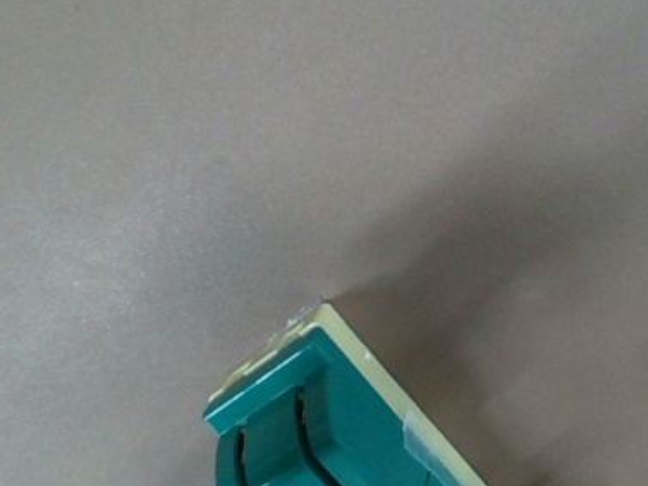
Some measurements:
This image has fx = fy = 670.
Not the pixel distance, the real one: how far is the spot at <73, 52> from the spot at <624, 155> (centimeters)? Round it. I'd say 15 centimeters.
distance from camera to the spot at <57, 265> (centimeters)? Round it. Estimated at 22 centimeters.
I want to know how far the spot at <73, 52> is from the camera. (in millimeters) 194 millimeters, roughly.
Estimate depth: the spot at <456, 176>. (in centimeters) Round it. Close to 18 centimeters.
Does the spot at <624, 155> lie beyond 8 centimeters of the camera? yes
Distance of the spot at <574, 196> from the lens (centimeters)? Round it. About 17 centimeters from the camera.
